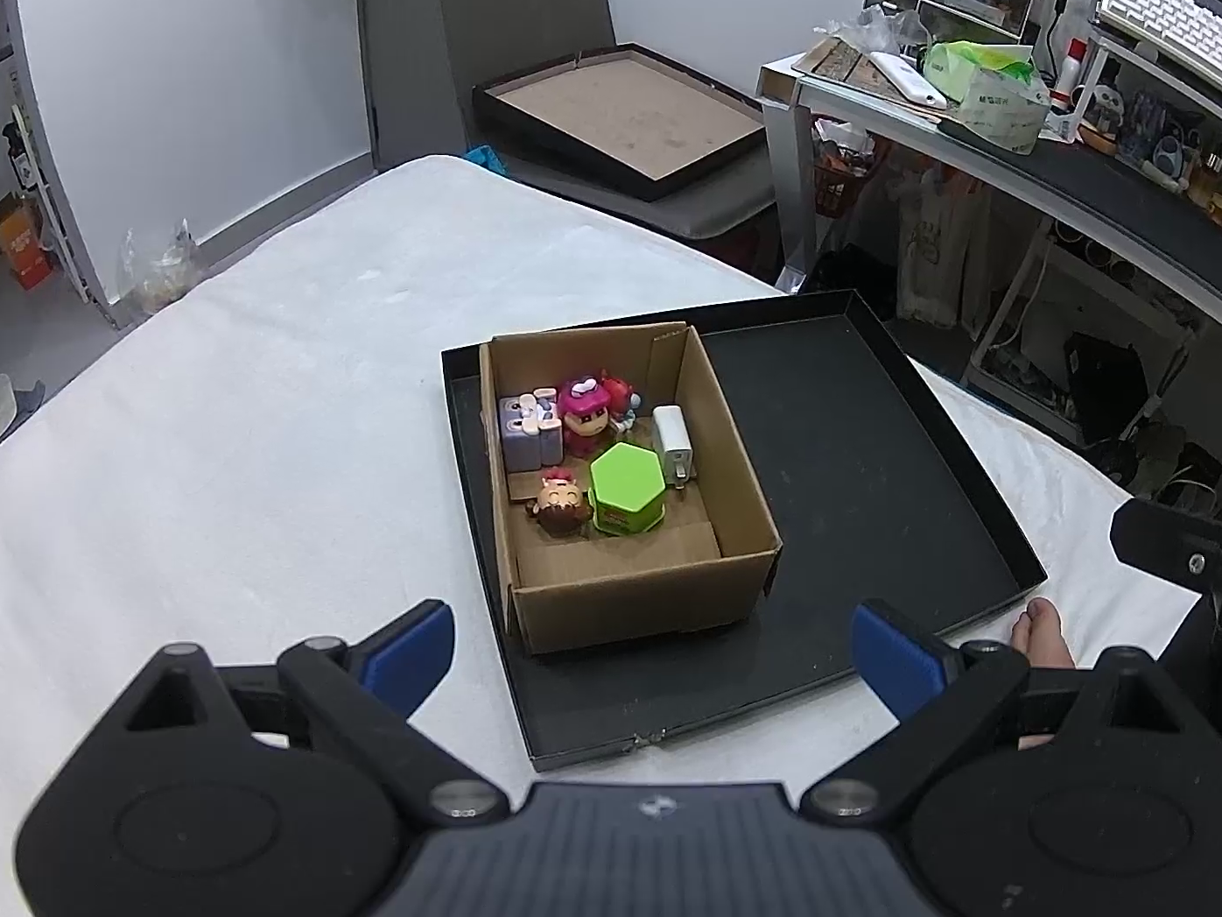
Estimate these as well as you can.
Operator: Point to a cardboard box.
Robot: (645, 596)
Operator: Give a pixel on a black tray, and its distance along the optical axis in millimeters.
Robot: (873, 499), 515 mm
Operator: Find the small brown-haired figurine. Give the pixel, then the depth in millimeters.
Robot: (562, 504), 440 mm
